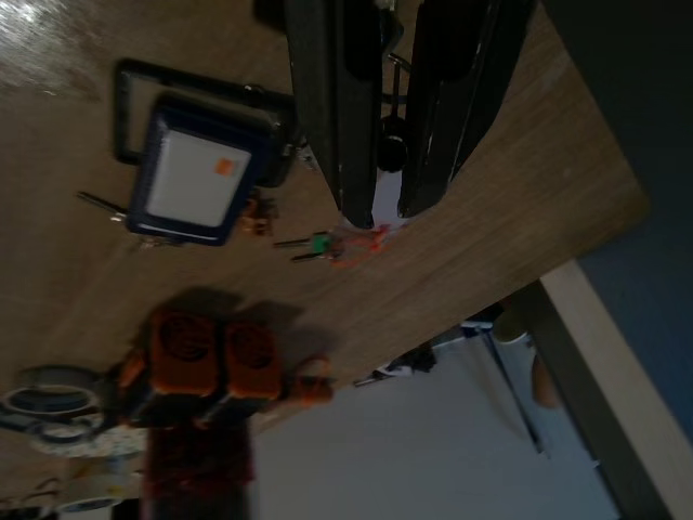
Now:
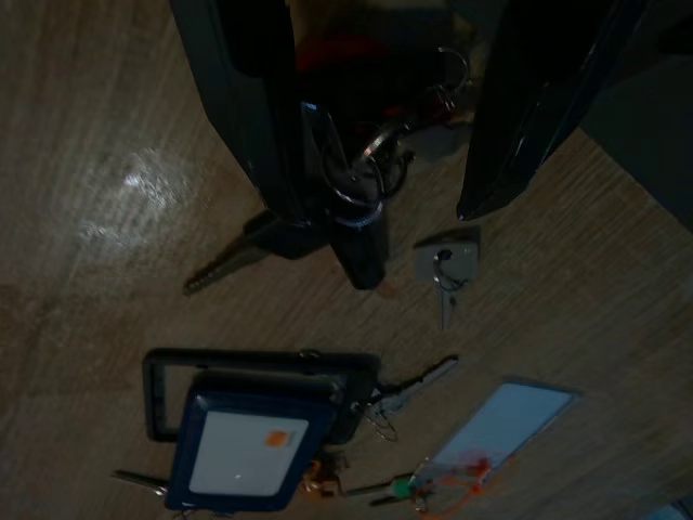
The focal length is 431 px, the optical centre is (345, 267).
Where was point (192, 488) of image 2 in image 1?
[150, 210]
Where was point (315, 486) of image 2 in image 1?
[251, 223]
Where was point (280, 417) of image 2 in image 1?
[228, 145]
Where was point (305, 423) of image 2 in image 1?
[248, 154]
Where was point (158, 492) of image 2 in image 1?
[117, 218]
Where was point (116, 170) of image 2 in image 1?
out of view
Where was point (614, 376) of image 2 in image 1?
[489, 158]
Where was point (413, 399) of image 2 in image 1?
hidden
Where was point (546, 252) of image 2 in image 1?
hidden
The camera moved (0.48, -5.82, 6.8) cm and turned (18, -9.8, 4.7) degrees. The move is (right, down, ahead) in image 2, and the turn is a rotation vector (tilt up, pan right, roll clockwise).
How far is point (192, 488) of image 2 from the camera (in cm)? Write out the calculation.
Match in image 1: (150, 210)
Lens distortion: small
With the camera's turn undone = (150, 210) rotated by (-18, 9.8, -4.7) degrees = (233, 359)
Parallax in y = 359 - 488 = -129 px
Pixels from centre = 359 - 267 = 92 px
Depth = (focal length × move down - pixels from centre × move ahead) / parallax = (431 × (-5.82) - 92 × 6.8) / (-129) = (-2508.42 - 625.6) / (-129) = -3134.02 / (-129) = 24.3 cm
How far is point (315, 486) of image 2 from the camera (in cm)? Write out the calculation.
Match in image 1: (251, 223)
Lens distortion: small
With the camera's turn undone = (251, 223) rotated by (-18, 9.8, -4.7) degrees = (328, 364)
Parallax in y = 364 - 486 = -122 px
Pixels from centre = 364 - 267 = 97 px
Depth = (focal length × move down - pixels from centre × move ahead) / parallax = (431 × (-5.82) - 97 × 6.8) / (-122) = (-2508.42 - 659.6) / (-122) = -3168.02 / (-122) = 26.0 cm
